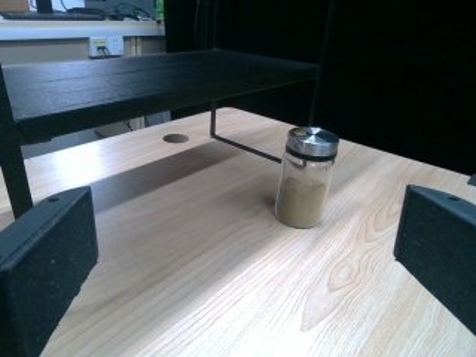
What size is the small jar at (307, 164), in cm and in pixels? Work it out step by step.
True size ≈ 14.7 cm
Edges: (294, 227), (315, 128)
Size in the image = √((315 − 294)² + (227 − 128)²) = 101 px
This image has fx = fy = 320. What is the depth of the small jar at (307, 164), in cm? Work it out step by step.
Depth = focal length × true size ÷ size in the image = 320 × 14.7 ÷ 101 = 46.6 cm
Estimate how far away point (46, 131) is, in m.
0.262
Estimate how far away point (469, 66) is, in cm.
102.0
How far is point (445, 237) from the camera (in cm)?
8.0
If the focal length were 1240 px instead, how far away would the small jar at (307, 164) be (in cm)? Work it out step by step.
Depth = focal length × true size ÷ size in the image = 1240 × 14.7 ÷ 101 = 180.5 cm
